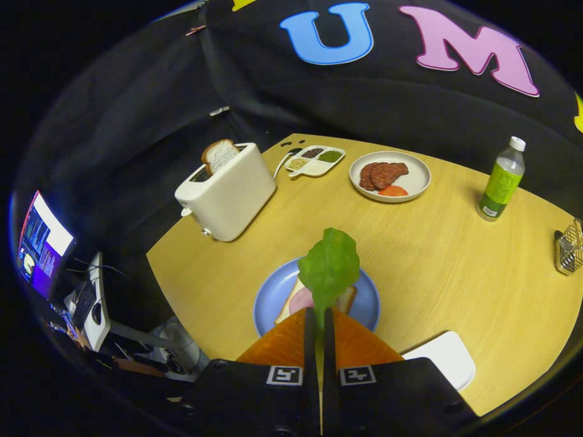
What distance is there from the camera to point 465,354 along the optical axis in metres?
0.154

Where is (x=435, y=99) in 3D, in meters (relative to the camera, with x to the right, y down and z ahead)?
(0.376, -0.393, 0.385)

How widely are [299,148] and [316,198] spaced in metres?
0.334

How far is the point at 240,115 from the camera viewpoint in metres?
0.963

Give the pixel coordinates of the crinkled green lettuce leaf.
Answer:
[329,266]

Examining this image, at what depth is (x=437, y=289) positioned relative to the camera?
0.872 ft

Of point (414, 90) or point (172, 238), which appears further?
point (172, 238)

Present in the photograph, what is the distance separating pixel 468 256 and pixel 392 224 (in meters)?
0.175

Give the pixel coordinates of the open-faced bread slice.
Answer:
(348, 300)

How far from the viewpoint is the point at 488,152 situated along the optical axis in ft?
1.222

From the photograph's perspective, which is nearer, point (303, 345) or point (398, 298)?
point (303, 345)

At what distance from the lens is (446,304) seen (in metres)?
0.240

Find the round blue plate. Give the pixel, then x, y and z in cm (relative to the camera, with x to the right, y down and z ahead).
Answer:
(267,303), at (-4.4, 15.9, 32.0)

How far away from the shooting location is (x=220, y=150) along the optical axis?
422 mm

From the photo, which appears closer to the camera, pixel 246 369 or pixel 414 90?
pixel 246 369

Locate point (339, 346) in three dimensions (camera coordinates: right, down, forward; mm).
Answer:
(22, 75, 86)

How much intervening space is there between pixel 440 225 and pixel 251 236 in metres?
0.418

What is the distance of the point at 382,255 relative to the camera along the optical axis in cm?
35.1

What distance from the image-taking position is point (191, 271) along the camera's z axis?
1.545 ft

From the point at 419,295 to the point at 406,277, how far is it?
0.046m
